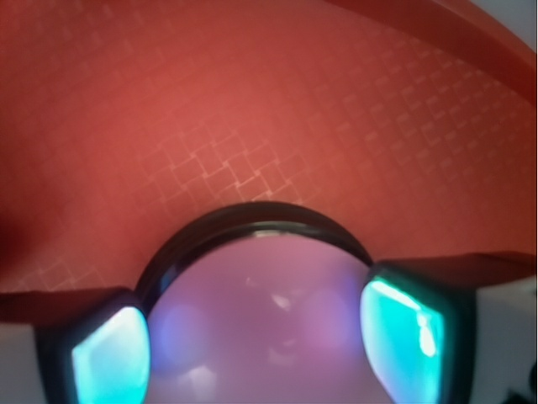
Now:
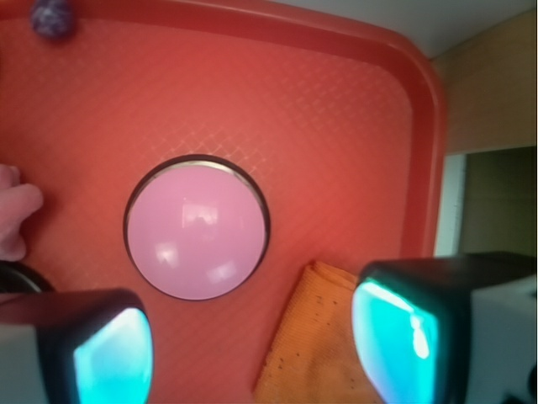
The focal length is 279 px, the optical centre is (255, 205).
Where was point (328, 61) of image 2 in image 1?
[459, 69]
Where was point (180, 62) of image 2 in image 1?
[238, 27]
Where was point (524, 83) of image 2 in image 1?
out of view
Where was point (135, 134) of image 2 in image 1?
[143, 137]
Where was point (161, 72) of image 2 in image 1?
[204, 39]
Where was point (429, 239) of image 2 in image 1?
out of view
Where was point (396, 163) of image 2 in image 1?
[526, 234]
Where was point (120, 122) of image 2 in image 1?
[120, 113]
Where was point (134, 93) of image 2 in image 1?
[153, 66]
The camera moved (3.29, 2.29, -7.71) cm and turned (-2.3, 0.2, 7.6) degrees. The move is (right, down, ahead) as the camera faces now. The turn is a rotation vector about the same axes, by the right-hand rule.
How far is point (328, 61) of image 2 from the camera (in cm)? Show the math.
In image 1: (459, 69)
Lens distortion: too large to triangulate
Estimated depth: about 19.4 cm
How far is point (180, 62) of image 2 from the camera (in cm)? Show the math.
In image 1: (238, 27)
Lens distortion: too large to triangulate
Estimated depth: about 17.7 cm
